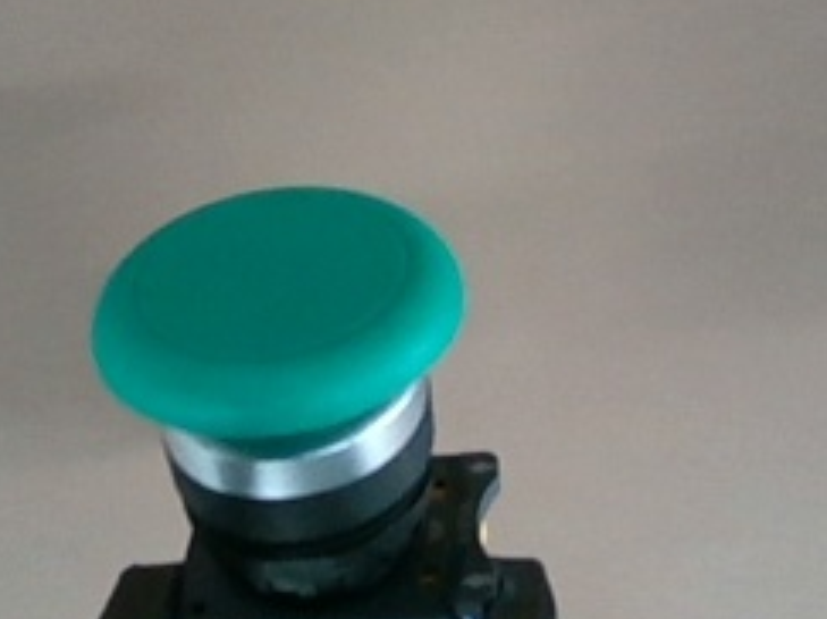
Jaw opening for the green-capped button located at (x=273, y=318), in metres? 0.036
